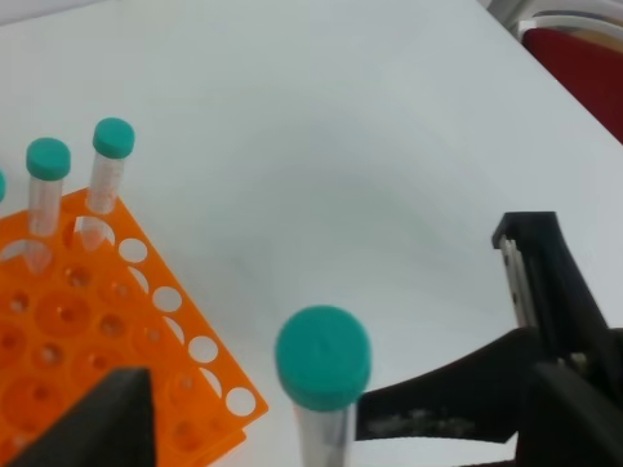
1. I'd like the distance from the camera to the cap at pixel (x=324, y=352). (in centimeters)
Maybe 15.8 cm.
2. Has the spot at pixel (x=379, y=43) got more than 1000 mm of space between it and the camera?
no
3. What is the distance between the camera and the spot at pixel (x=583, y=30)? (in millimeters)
Estimated at 1379 mm.
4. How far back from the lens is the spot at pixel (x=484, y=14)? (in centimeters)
82.1 cm from the camera.
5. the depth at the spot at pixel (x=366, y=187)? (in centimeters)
Approximately 60.8 cm.
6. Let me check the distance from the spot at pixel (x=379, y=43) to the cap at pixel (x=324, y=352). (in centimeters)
I get 60.0 cm.
